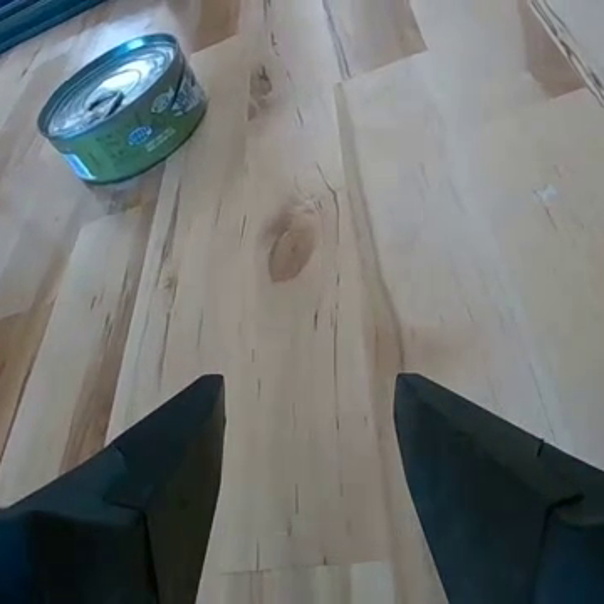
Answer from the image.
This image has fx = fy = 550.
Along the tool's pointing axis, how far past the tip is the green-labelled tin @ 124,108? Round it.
In the gripper's forward direction, the gap from the tips to the green-labelled tin @ 124,108 measures 7 in.
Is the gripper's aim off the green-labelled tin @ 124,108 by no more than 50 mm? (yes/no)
No
